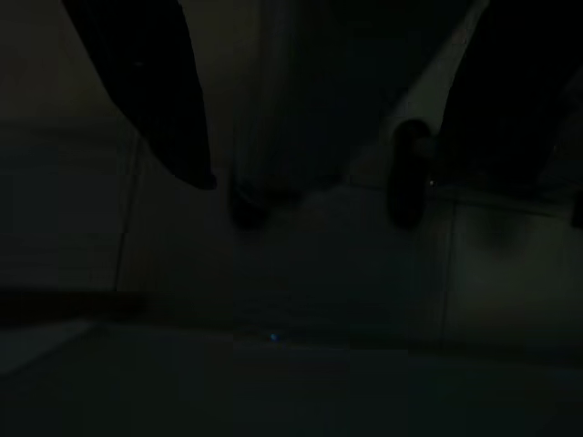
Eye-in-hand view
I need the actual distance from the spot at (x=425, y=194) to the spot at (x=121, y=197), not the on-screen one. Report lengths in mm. Close to 495 mm.
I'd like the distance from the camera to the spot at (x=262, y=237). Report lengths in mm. 581 mm.
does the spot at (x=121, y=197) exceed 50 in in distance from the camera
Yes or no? No.
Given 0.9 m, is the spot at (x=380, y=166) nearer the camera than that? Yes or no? Yes.
